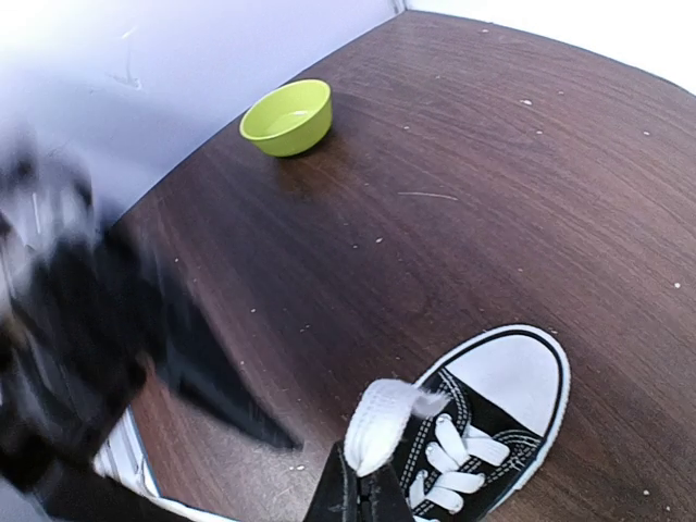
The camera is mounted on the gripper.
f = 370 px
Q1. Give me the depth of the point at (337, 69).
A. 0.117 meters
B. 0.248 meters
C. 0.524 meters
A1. C

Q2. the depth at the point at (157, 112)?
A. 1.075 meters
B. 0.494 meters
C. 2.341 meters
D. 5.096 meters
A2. B

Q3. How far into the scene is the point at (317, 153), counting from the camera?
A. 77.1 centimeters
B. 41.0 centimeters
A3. B

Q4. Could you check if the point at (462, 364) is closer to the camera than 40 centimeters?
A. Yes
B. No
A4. A

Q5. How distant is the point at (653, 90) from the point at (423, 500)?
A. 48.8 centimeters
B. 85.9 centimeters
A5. A

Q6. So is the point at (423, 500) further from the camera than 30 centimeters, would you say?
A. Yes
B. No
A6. B

